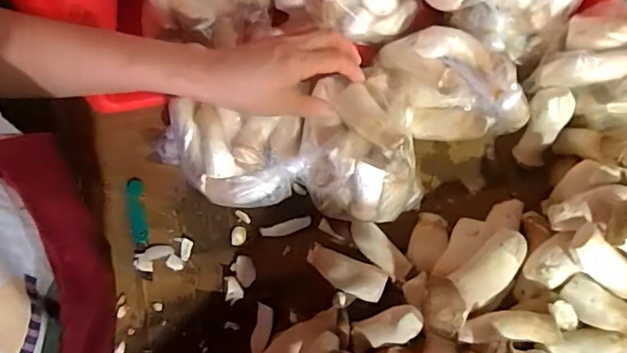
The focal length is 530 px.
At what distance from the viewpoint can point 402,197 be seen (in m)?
0.553

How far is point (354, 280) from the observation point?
571mm

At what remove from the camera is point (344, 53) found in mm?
493

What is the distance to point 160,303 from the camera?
0.592m

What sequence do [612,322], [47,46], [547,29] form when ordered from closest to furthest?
[47,46] → [612,322] → [547,29]

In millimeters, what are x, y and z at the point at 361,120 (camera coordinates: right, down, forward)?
(49, -57, 539)

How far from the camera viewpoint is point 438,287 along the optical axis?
1.644 feet

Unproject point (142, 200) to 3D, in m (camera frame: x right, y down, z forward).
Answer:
(-0.198, 0.028, 0.616)

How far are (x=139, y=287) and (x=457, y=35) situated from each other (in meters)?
0.438

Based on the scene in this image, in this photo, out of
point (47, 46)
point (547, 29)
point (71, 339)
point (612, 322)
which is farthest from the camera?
point (547, 29)

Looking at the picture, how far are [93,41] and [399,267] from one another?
37.8cm

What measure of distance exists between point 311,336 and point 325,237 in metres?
0.115

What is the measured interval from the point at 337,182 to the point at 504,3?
251 mm

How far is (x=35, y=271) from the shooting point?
1.081 feet

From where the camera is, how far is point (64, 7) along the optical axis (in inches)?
19.53

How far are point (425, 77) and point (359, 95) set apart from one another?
0.250ft

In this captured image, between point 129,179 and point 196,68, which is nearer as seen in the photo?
point 196,68

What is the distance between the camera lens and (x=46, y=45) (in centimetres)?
43.4

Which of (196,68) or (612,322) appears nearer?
(196,68)

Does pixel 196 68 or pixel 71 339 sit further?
pixel 196 68

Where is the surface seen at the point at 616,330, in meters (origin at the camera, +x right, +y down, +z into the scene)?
(0.289, 0.147, 0.505)

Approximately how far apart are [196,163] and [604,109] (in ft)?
1.496

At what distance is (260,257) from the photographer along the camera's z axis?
60.6 cm
